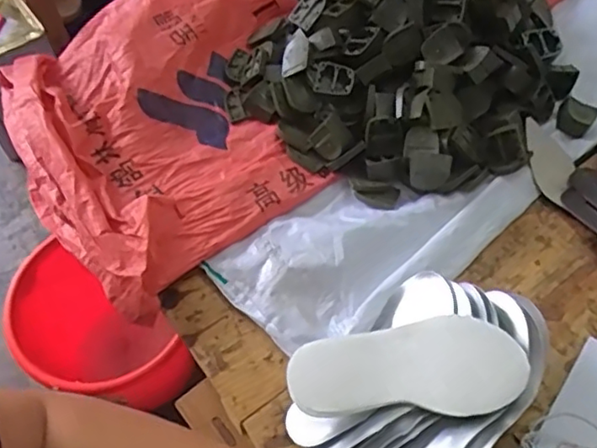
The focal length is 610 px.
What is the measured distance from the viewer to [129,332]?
1.409 meters

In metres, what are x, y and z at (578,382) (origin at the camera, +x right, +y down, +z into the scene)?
(0.321, 0.182, 0.703)

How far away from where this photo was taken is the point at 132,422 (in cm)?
34.3

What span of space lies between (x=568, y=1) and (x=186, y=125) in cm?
67.8

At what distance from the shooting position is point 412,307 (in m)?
0.696

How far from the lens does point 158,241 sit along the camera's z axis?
77.6 centimetres

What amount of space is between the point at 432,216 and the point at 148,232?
1.194ft

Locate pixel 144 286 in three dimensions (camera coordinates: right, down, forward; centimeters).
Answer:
(-18.5, 7.5, 73.4)

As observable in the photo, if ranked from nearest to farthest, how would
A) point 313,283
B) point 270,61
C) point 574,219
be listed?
point 313,283 → point 574,219 → point 270,61

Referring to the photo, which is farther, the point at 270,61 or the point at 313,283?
the point at 270,61

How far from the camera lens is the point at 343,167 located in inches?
33.28

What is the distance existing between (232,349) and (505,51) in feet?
1.878

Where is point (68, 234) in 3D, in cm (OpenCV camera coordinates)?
(-33.7, 1.5, 89.6)

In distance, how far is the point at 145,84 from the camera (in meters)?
0.905

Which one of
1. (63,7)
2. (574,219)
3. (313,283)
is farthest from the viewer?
(63,7)

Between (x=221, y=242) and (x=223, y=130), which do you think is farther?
(x=223, y=130)

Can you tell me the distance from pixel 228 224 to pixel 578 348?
457 mm

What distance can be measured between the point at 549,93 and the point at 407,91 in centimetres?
22.4

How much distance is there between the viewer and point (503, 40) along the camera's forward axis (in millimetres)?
912

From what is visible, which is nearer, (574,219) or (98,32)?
(574,219)

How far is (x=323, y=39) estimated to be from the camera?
892 mm

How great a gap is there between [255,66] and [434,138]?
301mm

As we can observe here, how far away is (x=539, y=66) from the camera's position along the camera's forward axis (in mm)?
898
